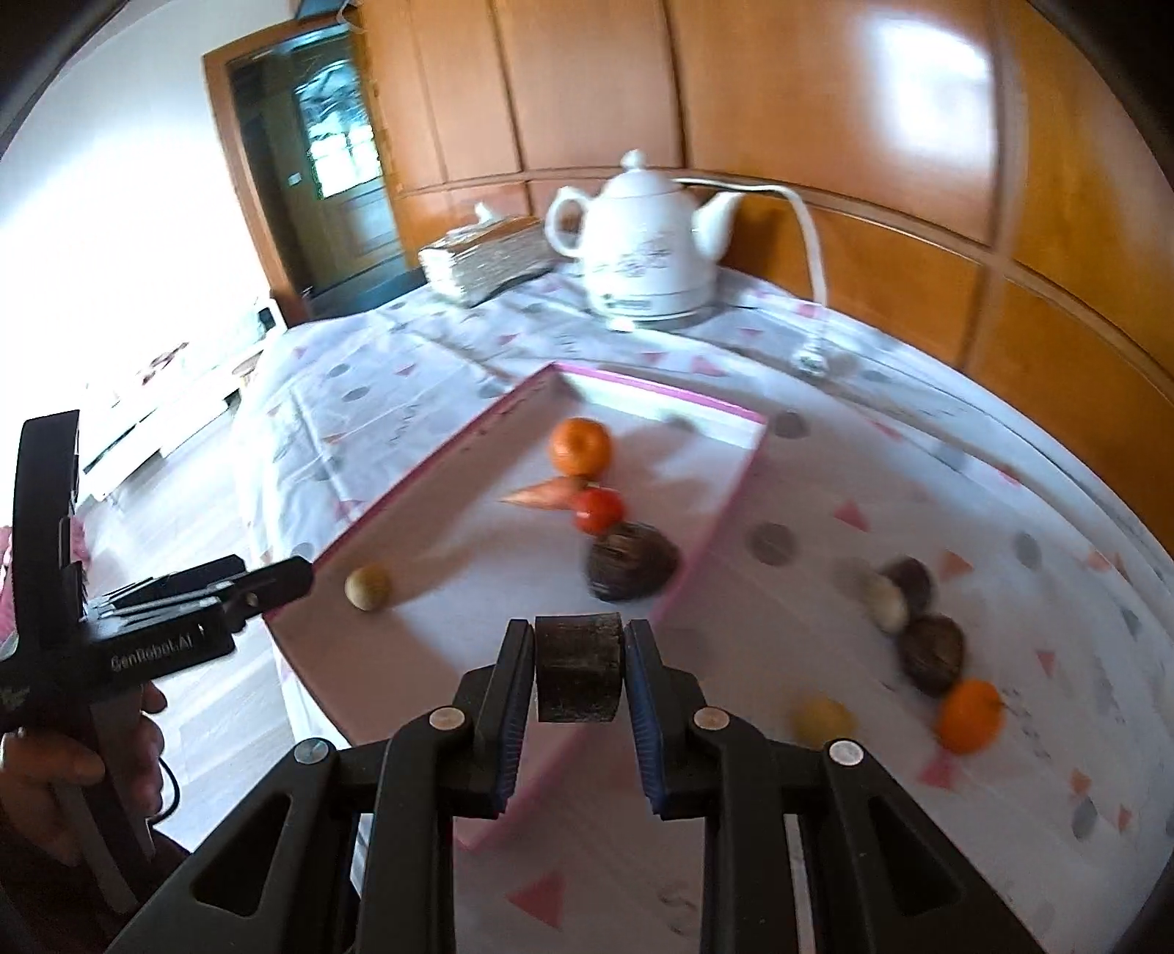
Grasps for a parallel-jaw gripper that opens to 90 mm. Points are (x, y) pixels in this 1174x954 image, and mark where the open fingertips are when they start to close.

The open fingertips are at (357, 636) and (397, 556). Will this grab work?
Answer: Yes

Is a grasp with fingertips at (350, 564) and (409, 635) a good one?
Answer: No

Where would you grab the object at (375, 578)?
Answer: [[329, 619], [420, 564]]

